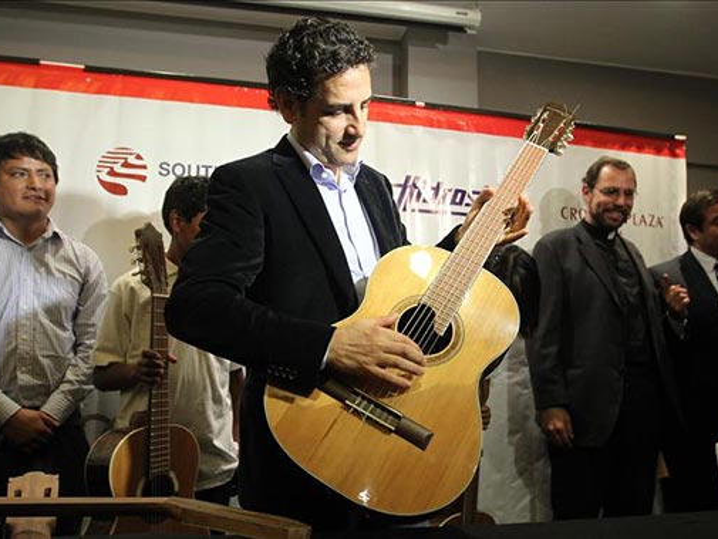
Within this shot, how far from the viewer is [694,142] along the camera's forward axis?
16.6 ft

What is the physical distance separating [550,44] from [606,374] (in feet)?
8.15

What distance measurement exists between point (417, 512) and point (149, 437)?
55.9 inches

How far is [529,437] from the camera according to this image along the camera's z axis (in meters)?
3.43

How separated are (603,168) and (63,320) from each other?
242 centimetres

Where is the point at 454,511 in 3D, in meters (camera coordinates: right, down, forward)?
(0.37, 0.94, 2.78)

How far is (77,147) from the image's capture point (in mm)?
3043

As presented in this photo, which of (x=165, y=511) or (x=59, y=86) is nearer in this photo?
(x=165, y=511)

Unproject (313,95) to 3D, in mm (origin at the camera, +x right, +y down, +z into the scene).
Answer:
(-86, -328, 1356)

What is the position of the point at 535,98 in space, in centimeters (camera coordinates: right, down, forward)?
(116, -112, 472)

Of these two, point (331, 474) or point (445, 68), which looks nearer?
point (331, 474)

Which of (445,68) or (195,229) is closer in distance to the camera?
(195,229)

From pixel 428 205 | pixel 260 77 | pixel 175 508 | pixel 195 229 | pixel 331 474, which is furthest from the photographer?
pixel 260 77

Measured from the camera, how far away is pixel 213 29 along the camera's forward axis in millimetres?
4207

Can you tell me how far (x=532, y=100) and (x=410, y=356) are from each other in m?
3.86

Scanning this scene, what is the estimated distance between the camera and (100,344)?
275 cm

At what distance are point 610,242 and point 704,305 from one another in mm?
538

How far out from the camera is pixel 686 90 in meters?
5.06

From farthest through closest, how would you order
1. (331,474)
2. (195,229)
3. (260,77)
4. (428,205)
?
1. (260,77)
2. (428,205)
3. (195,229)
4. (331,474)

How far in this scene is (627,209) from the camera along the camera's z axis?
10.6ft

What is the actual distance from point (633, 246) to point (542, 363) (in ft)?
2.58

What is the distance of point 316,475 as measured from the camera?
3.83 feet

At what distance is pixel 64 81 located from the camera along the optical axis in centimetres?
306
